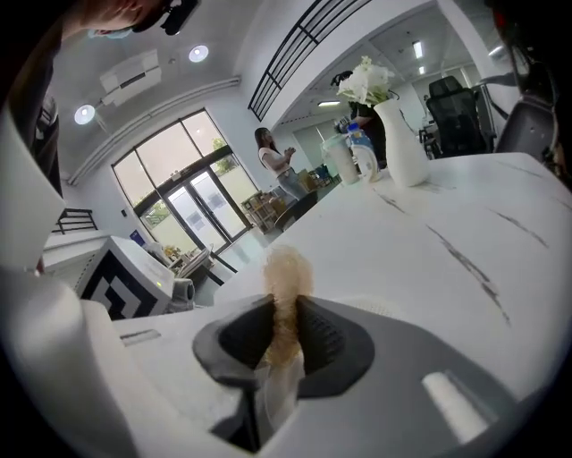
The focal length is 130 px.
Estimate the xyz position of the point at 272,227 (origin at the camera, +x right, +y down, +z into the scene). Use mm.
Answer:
(-367, -1, 3204)

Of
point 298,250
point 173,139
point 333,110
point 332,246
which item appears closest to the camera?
point 332,246

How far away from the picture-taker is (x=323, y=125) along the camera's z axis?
190.22 inches

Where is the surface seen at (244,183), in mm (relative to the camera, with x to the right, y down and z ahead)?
(-1343, -1371, 3987)

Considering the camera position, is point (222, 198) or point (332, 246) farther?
point (222, 198)

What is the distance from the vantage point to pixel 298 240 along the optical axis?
347 millimetres

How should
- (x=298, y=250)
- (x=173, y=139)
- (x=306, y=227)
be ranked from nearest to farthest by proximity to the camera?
(x=298, y=250) → (x=306, y=227) → (x=173, y=139)

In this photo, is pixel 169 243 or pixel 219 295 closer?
pixel 219 295

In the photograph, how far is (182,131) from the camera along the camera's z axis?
2.992m

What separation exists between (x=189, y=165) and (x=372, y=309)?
4701 millimetres

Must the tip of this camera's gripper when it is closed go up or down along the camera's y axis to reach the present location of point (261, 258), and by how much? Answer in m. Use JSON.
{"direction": "down", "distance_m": 0.034}

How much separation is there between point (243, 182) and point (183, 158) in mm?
1977

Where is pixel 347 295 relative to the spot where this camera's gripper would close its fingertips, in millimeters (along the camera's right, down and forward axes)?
(82, 32, 43)

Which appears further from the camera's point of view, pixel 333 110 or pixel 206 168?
pixel 333 110

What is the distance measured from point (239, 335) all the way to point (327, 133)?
21.555ft

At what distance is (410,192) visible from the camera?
234mm

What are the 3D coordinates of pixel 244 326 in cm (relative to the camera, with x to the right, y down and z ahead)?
(-2.5, 5.9, 6.7)

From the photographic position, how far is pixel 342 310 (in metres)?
0.073

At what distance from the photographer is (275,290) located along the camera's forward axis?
98 millimetres

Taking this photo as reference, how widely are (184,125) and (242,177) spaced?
104.16 inches

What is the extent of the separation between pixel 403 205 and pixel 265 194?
3366 millimetres

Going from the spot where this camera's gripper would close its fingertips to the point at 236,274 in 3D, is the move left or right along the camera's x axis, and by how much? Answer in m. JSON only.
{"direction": "left", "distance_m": 0.144}

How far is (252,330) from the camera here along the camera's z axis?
0.237 feet

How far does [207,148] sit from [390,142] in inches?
186.55

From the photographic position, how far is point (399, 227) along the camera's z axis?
0.185 meters

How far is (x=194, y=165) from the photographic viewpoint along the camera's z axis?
3.300m

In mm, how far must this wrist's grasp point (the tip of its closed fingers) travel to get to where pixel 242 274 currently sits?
279
